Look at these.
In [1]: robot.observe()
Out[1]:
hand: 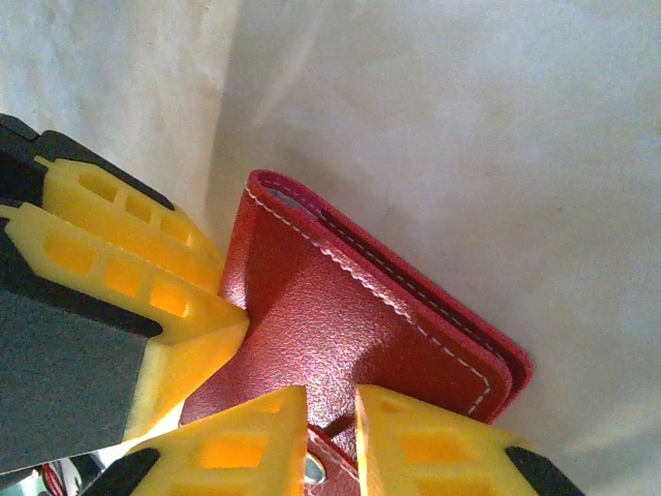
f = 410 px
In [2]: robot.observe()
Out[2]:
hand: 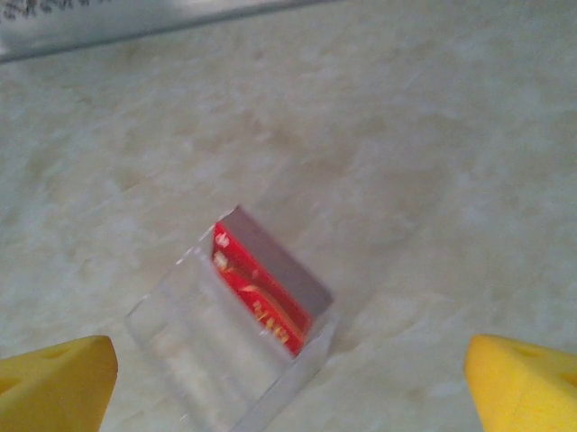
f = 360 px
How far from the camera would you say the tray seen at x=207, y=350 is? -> Roughly 25.8 cm.
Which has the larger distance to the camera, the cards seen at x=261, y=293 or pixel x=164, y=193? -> Pixel x=164, y=193 is further.
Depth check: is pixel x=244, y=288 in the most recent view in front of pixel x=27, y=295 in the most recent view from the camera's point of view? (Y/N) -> Y
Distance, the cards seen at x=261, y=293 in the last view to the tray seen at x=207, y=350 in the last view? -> Roughly 8.6 cm.
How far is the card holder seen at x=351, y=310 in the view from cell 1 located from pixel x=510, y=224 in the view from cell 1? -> Around 3.7 cm.
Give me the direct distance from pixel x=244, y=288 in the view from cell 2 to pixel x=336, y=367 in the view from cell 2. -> Roughly 8.4 cm.
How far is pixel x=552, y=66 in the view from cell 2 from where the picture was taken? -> Close to 33.2 cm.
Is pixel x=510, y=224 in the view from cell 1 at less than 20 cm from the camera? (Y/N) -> Y
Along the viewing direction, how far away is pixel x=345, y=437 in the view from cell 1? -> Maybe 10.3 cm.
